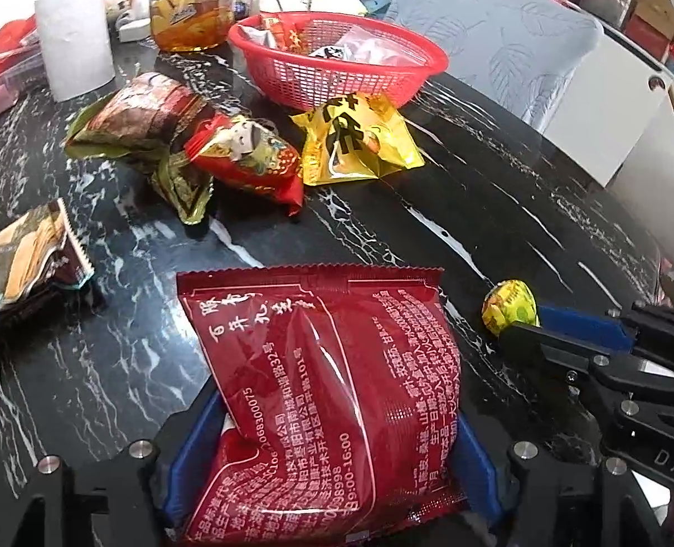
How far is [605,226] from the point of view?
0.237 m

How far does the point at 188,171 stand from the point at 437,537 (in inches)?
7.70

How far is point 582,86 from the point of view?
105.1cm

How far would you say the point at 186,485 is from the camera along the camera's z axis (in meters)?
0.065

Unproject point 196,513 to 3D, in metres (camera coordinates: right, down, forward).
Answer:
(-0.035, 0.059, 0.064)

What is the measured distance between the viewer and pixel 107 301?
13.0cm

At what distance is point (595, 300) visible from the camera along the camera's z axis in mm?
180

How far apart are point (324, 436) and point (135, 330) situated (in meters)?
0.096

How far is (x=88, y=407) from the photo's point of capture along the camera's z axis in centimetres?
10.2

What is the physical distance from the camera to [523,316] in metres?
0.137

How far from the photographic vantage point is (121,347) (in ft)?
0.394

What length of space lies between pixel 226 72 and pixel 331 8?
259mm

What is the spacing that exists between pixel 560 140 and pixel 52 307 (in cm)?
180.5

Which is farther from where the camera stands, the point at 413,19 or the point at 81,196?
the point at 413,19

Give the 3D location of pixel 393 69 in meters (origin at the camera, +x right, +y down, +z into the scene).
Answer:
(0.036, -0.130, 0.187)

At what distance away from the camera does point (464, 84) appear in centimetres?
36.0

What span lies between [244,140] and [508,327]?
0.145 metres

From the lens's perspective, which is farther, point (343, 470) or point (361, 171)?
point (361, 171)

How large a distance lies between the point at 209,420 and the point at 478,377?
11.2 cm

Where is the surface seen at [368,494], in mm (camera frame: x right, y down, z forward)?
(8, 55, 72)

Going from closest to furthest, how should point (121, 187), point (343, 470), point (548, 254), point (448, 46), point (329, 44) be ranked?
point (343, 470) < point (121, 187) < point (548, 254) < point (329, 44) < point (448, 46)

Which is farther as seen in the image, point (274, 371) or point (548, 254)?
point (548, 254)

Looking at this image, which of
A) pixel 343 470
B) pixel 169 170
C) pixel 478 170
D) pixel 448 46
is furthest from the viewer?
pixel 448 46
